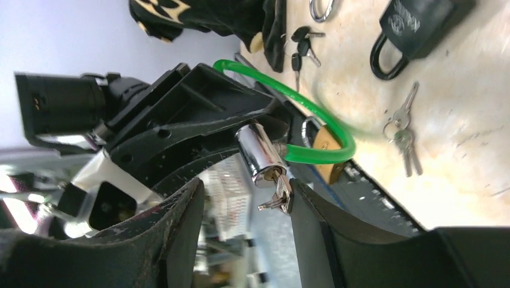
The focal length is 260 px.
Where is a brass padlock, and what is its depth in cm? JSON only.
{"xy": [325, 142], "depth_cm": 34.1}
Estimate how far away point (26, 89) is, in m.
0.204
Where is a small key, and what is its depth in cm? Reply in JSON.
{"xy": [305, 51], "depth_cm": 38.1}
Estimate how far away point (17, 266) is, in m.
0.033
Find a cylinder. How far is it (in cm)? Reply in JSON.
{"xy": [261, 157], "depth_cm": 14.8}
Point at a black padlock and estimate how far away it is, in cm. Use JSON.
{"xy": [417, 21], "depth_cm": 18.7}
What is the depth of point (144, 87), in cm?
24.1
